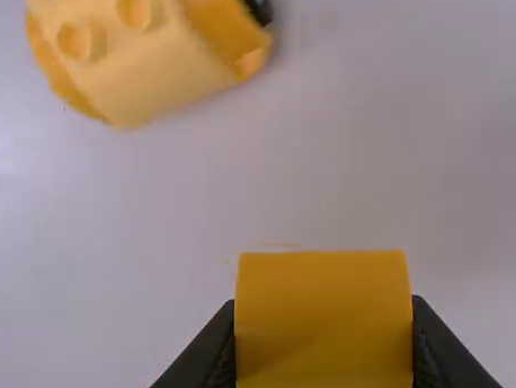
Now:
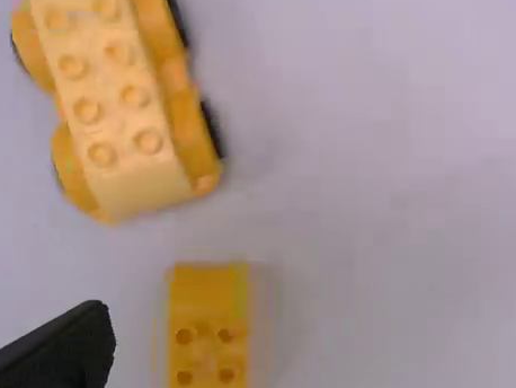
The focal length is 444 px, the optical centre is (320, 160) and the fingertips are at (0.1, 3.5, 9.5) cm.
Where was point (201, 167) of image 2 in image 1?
[236, 40]
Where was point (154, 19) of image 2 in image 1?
out of view
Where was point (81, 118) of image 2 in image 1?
out of view
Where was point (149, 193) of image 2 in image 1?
[162, 85]
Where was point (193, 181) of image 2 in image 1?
[230, 64]
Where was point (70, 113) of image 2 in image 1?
out of view
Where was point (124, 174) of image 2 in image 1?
[118, 67]
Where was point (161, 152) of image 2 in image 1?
[164, 26]
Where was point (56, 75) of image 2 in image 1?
out of view
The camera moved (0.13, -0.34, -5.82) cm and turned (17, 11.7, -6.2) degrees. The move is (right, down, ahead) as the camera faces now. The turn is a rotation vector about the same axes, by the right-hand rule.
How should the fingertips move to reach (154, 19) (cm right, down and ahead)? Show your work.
In image 1: out of view, so can't triangulate
Depth ~ 15.7 cm
Right of the camera = (x - centre x) * depth / focal length = (154 - 320) * 15.7 / 444 = -5.9 cm
Down from the camera = (y - centre y) * depth / focal length = (19 - 160) * 15.7 / 444 = -5.0 cm
From the fingertips = (right, down, depth) - fingertips = (-5.9, -5.0, 15.7) - (0.1, 3.5, 9.5) = (-6.0, -8.5, 6.2) cm
Is that point where the fingertips would close? no
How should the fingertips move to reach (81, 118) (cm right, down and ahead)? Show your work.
In image 1: out of view, so can't triangulate
Depth ~ 14.8 cm
Right of the camera = (x - centre x) * depth / focal length = (81 - 320) * 14.8 / 444 = -8.0 cm
Down from the camera = (y - centre y) * depth / focal length = (118 - 160) * 14.8 / 444 = -1.4 cm
From the fingertips = (right, down, depth) - fingertips = (-8.0, -1.4, 14.8) - (0.1, 3.5, 9.5) = (-8.1, -4.9, 5.3) cm
Is that point where the fingertips would close? no
